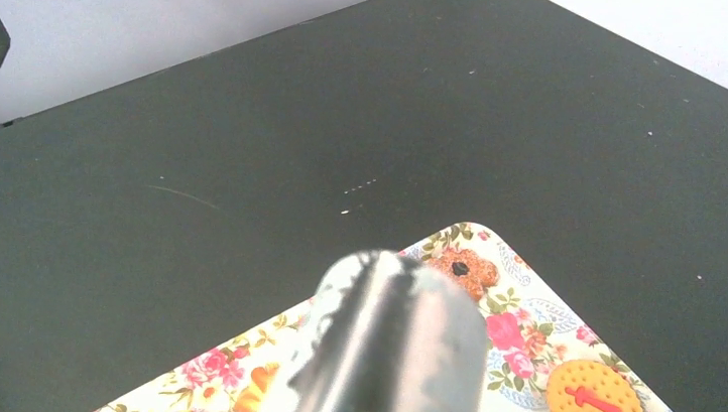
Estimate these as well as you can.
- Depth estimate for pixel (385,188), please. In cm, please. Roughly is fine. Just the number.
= 36
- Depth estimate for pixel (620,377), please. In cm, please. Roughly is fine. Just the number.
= 25
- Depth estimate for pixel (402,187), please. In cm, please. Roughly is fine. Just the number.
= 36
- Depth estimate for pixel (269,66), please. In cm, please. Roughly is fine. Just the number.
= 47
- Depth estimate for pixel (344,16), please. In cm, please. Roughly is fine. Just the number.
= 54
